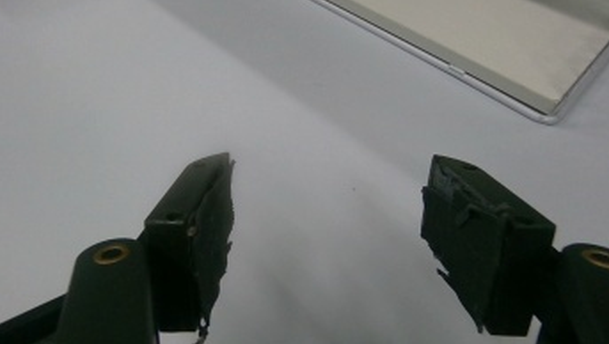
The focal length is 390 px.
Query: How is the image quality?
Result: The image is somewhat dim and soft, with visible grain and faint shadows.
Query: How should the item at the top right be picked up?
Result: Grip it gently by its raised rim or edge and keep it level while lifting.
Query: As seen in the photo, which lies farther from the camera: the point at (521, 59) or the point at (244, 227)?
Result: That would be the point at (521, 59).
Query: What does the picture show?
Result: Two dark gripper fingers with ragged inner pads are open above a white surface, with part of a flat, pale, light-rimmed object at the top right.
